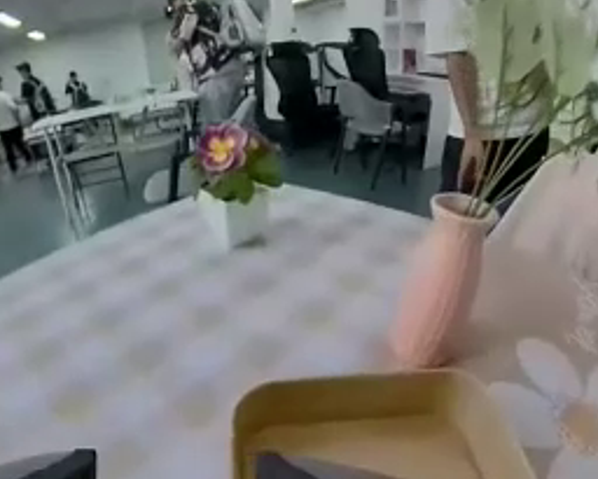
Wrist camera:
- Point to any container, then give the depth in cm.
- (386,433), 22.2 centimeters
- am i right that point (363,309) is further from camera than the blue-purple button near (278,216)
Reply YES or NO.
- I can't answer that: there isn't a blue-purple button in the photo.
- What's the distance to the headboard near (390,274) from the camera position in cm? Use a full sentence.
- The camera can't see the headboard from here.
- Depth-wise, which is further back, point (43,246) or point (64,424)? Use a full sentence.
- Between point (43,246) and point (64,424), the one lying at greater depth is point (43,246).
